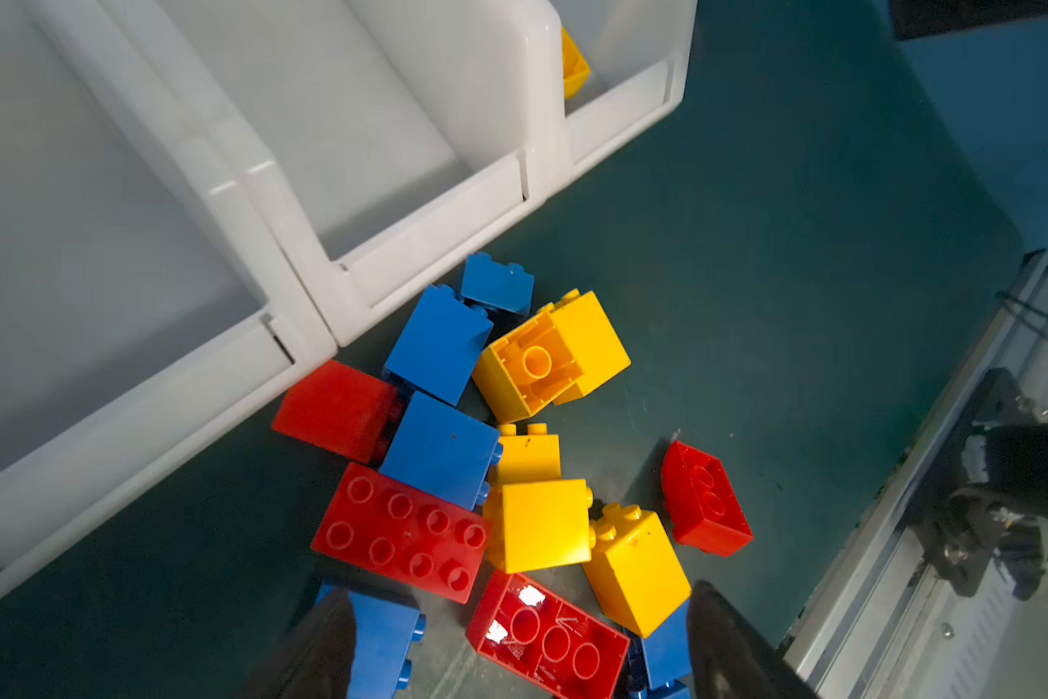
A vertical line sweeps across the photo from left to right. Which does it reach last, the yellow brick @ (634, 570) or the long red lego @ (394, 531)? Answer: the yellow brick
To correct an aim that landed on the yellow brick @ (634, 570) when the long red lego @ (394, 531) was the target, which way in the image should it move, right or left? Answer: left
